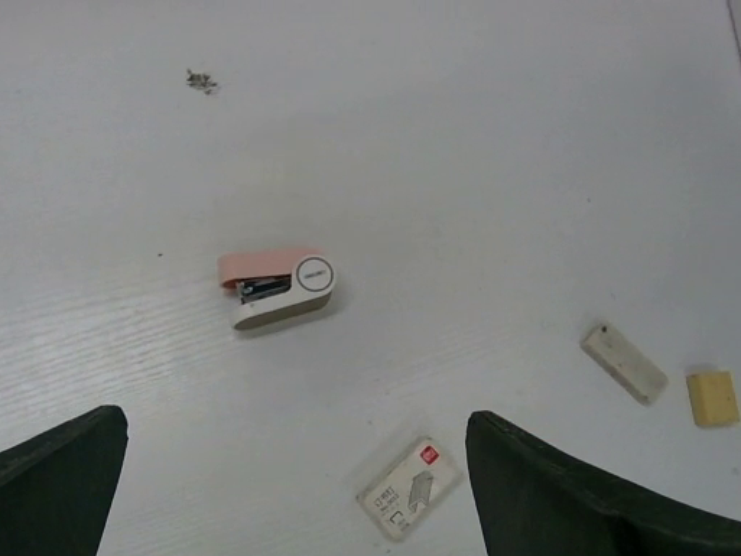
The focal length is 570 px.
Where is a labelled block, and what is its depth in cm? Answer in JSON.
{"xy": [712, 393], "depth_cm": 34.7}
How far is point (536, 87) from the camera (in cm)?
39.3
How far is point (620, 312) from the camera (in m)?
0.363
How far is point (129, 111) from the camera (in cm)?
35.7
